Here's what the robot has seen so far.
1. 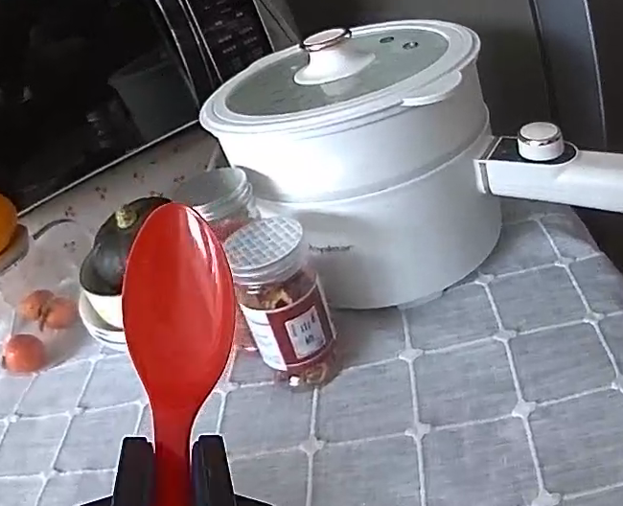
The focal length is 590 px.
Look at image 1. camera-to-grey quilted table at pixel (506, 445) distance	34 centimeters.
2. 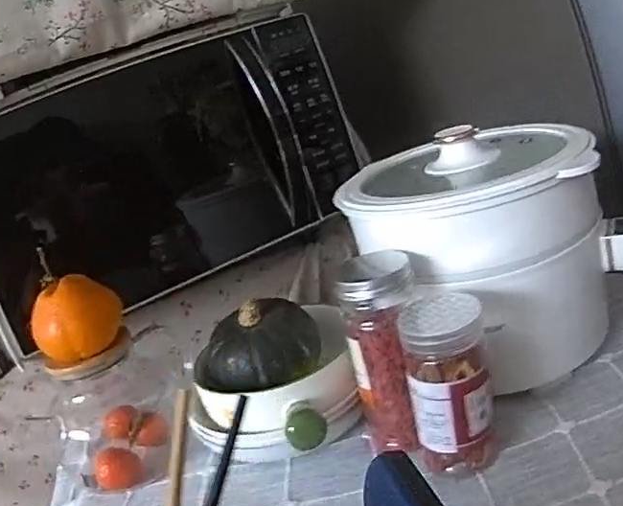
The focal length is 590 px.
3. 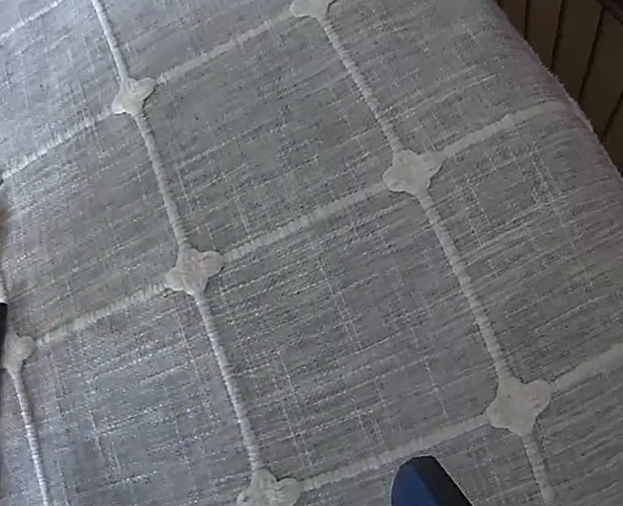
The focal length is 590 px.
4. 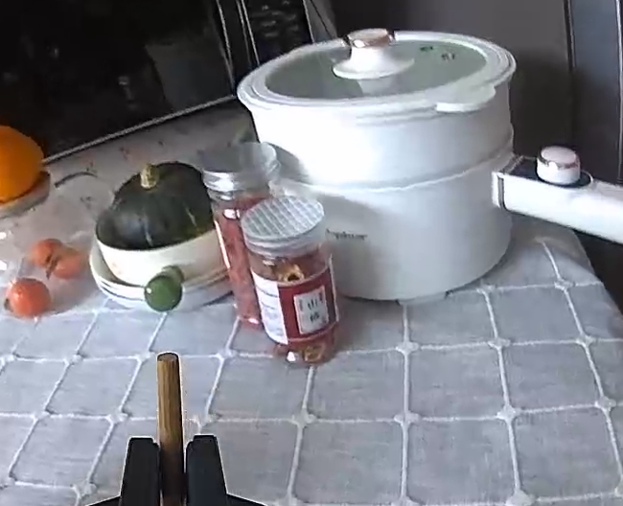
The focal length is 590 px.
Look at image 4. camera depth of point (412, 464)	35 centimeters.
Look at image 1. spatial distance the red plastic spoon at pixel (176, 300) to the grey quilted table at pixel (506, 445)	28 centimeters.
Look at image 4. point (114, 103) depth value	62 centimeters.
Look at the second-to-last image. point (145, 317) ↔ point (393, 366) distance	7 centimeters.
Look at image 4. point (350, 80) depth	46 centimeters.
